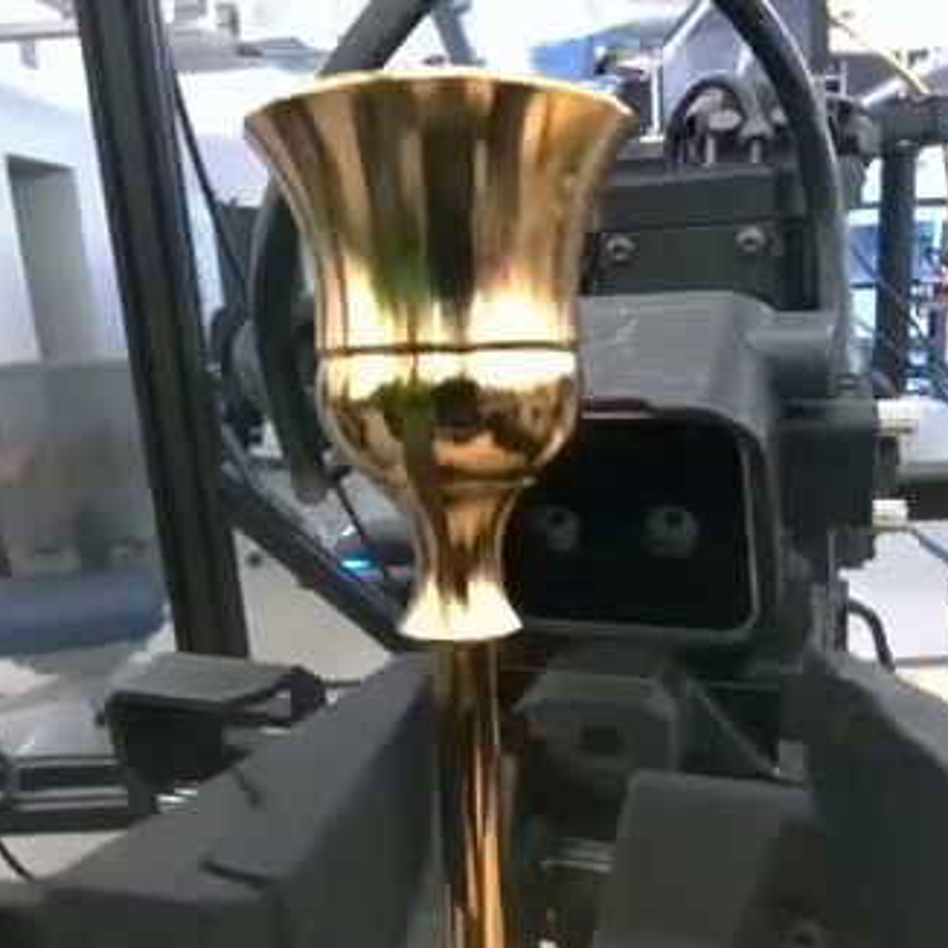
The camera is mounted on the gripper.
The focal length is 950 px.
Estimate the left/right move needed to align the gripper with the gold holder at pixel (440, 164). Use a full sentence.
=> The lateral offset of the gold holder at pixel (440, 164) from the gripper fingertips is 1.9 cm to the left.
